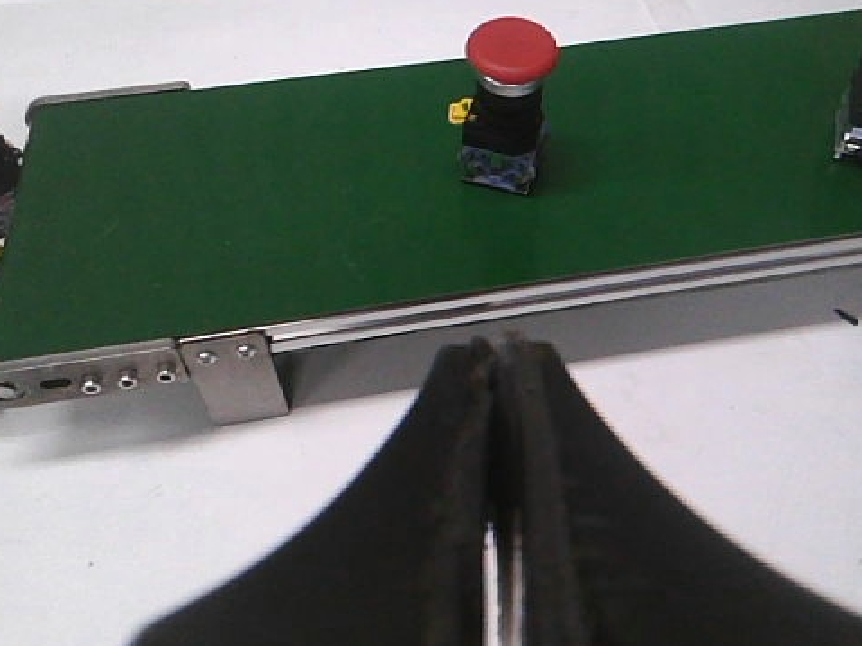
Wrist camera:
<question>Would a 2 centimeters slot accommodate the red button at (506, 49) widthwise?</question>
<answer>No</answer>
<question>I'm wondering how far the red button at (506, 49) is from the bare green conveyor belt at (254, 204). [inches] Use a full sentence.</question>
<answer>distance from the bare green conveyor belt at (254, 204) to the red button at (506, 49) is roughly 5.4 inches</answer>
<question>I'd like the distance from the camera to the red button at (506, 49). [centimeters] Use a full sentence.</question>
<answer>In this image, the depth of the red button at (506, 49) is roughly 34.9 centimeters.</answer>
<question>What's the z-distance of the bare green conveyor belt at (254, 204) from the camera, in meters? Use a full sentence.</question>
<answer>The bare green conveyor belt at (254, 204) sits 0.398 meters from the camera.</answer>
